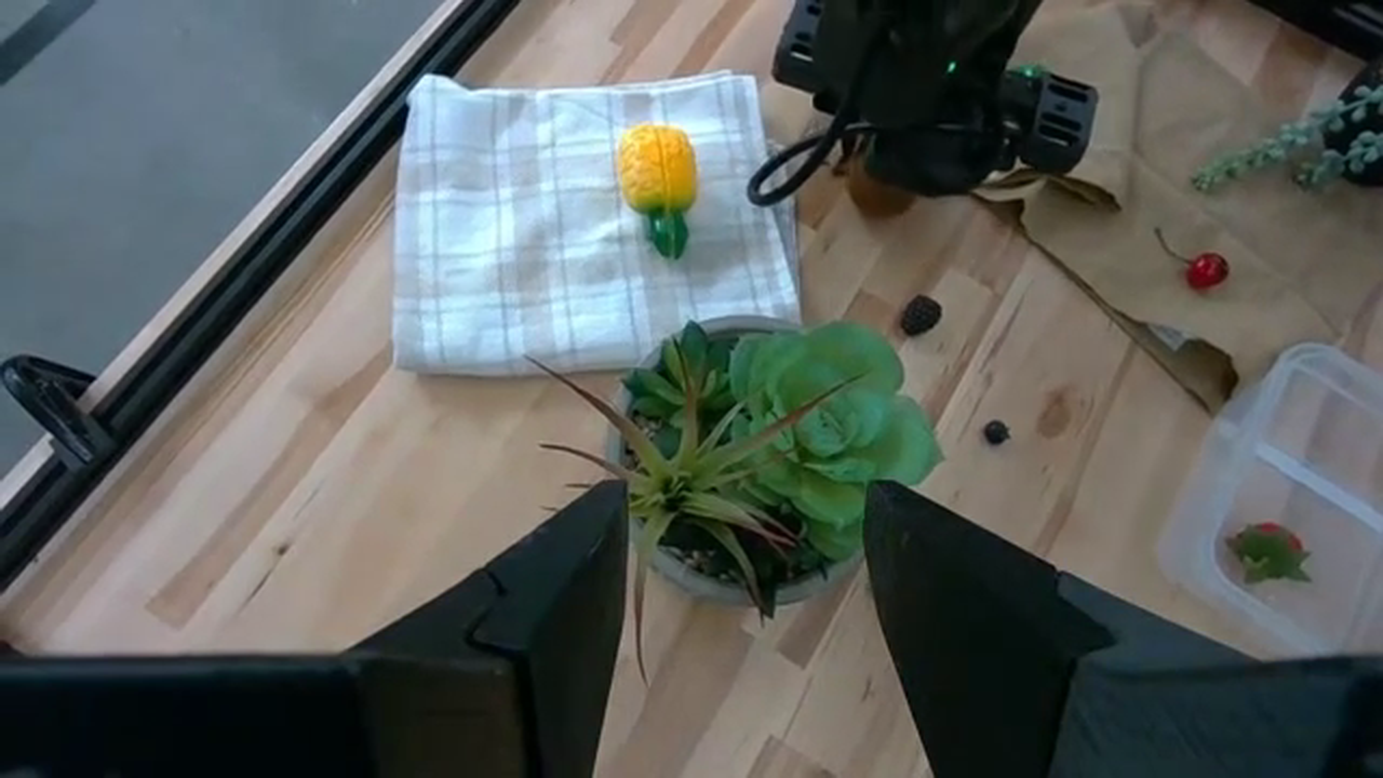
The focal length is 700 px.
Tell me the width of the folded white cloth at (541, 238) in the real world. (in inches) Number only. 10.0
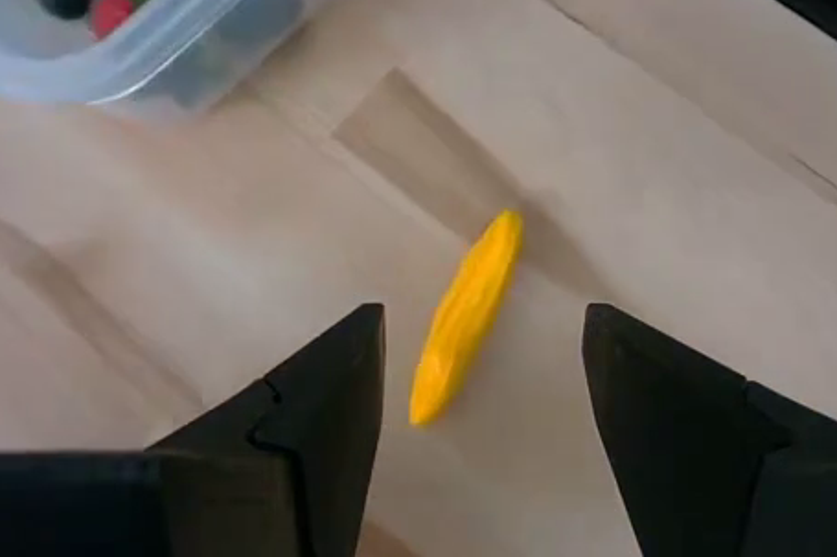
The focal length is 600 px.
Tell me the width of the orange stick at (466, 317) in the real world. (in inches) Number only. 0.6
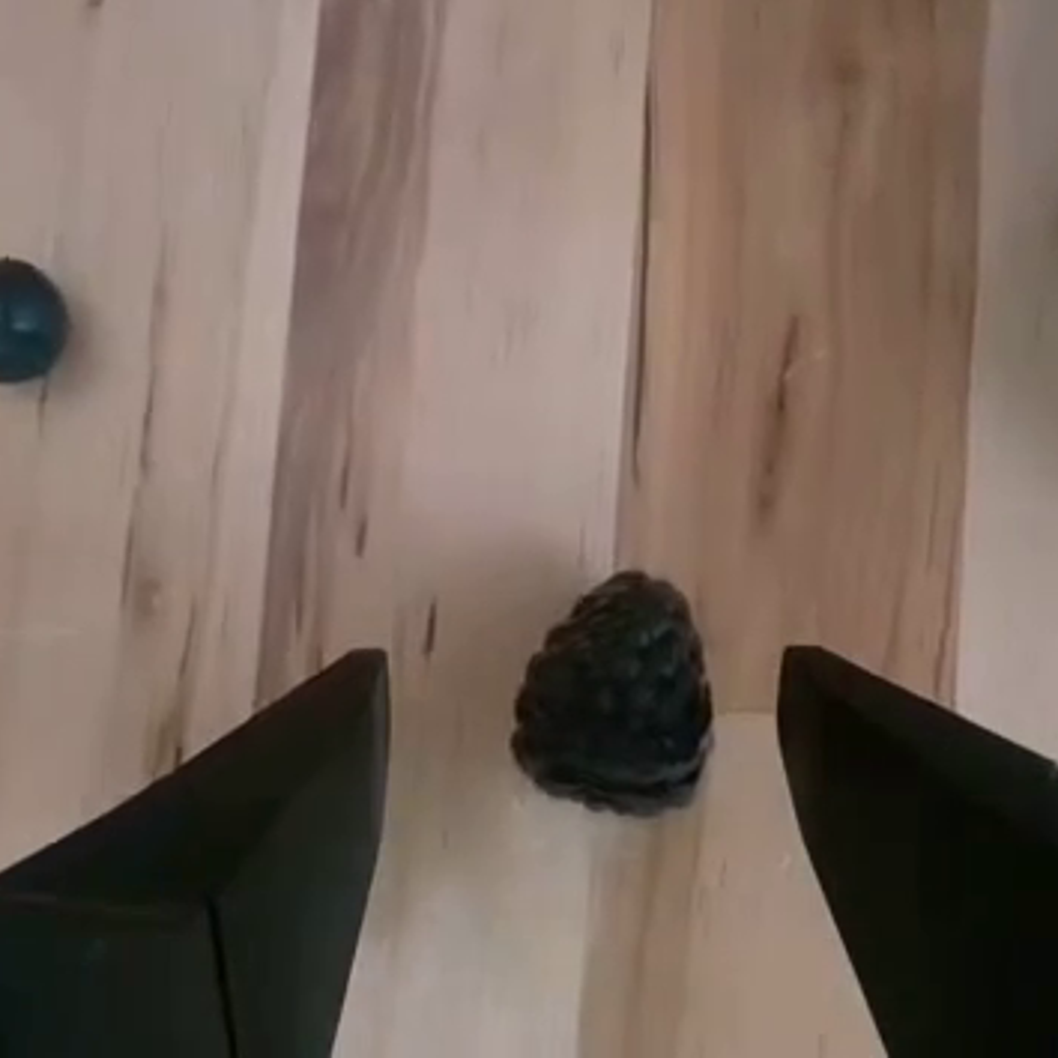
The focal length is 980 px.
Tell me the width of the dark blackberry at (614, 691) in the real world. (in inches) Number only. 0.9
